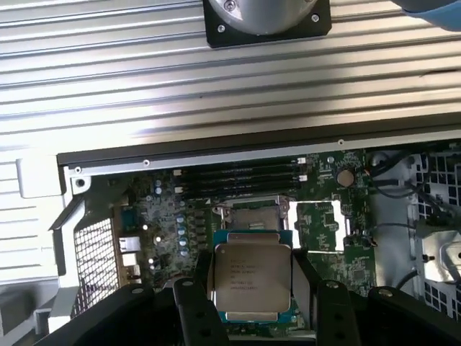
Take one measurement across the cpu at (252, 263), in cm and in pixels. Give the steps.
Actual span ≈ 4.9 cm
Endpoints: (252, 321), (253, 232)
Span in the image = sqrt((253 - 252)^2 + (321 - 232)^2) = 89 px
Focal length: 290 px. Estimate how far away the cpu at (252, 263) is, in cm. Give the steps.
Depth = focal length * actual span / span in the image = 290 * 4.9 / 89 = 16.0 cm
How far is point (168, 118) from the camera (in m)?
0.372
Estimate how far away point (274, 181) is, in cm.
34.9
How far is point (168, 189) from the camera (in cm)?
35.4
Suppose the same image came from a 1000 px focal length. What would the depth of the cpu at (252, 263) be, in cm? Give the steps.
Depth = focal length * actual span / span in the image = 1000 * 4.9 / 89 = 55.1 cm
